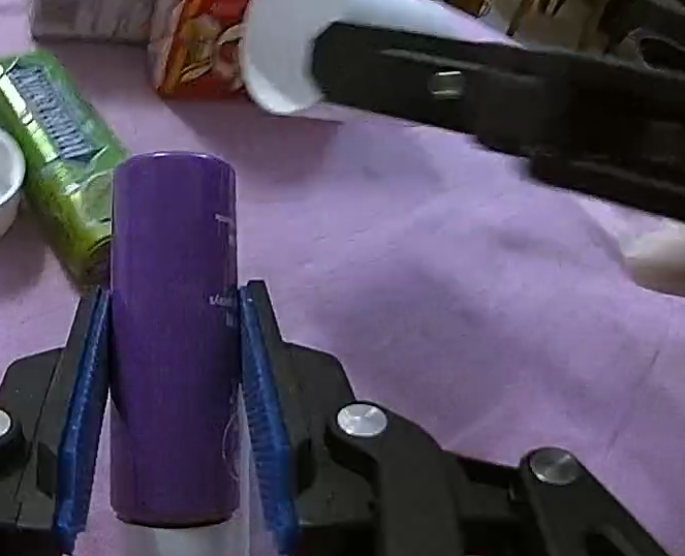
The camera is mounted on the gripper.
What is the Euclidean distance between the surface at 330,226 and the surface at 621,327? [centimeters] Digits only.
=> 12.6
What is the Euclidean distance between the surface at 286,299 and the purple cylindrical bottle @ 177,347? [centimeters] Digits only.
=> 7.9
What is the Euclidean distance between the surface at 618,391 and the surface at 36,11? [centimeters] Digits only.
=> 25.6
